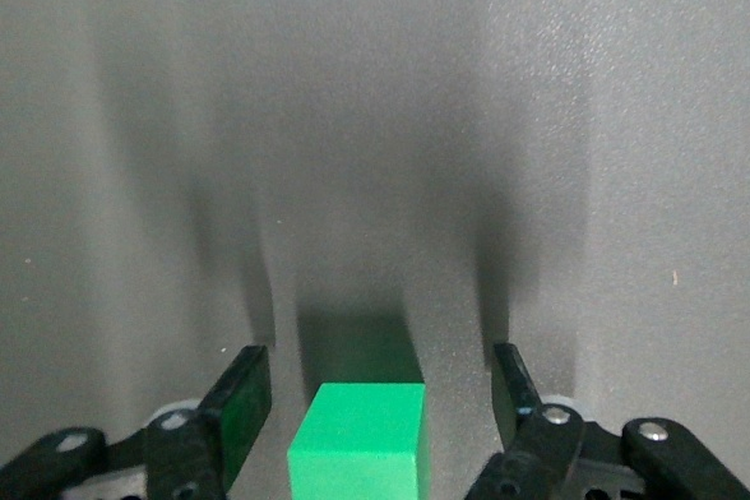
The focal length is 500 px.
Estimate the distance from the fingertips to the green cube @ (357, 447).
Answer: 0.035 m
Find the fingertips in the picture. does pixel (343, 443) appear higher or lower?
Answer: lower
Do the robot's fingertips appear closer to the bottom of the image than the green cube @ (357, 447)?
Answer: no
